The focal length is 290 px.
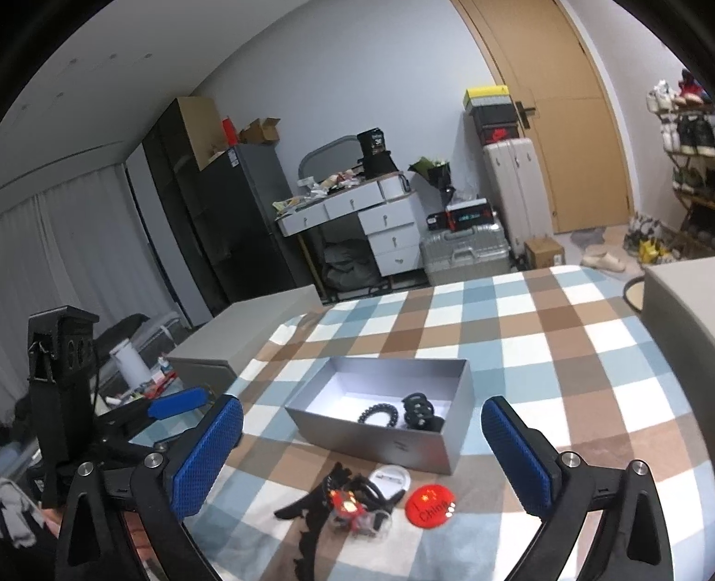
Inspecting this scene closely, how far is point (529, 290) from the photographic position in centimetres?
44.6

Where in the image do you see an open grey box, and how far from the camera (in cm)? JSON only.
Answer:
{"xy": [388, 445], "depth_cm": 22.7}

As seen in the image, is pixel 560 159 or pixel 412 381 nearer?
pixel 412 381

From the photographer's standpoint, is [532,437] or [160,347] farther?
[160,347]

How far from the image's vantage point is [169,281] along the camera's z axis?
278.6 cm

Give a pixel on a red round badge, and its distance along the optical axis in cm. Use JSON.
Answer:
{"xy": [431, 504], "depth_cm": 18.2}

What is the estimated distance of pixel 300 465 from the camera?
10.99 inches

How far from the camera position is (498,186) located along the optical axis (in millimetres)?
1387

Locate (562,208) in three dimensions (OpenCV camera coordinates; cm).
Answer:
(151.7, -65.4, 168.5)

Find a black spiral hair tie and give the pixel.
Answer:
[378, 414]

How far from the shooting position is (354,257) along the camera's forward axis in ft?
7.024

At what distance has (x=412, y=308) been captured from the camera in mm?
557

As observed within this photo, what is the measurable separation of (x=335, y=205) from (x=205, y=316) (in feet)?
6.808

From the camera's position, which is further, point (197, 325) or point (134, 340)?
point (197, 325)

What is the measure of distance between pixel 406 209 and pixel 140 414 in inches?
66.99

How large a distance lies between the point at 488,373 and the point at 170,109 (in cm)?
308.6

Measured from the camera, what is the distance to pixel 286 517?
20.9cm

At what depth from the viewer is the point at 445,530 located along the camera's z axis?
0.159 m

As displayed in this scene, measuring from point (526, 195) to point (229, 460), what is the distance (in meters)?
1.698

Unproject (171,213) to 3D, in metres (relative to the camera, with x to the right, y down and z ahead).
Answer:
(-1.898, -0.827, 2.407)

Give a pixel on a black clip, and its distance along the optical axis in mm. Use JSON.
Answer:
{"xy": [419, 410], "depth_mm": 248}
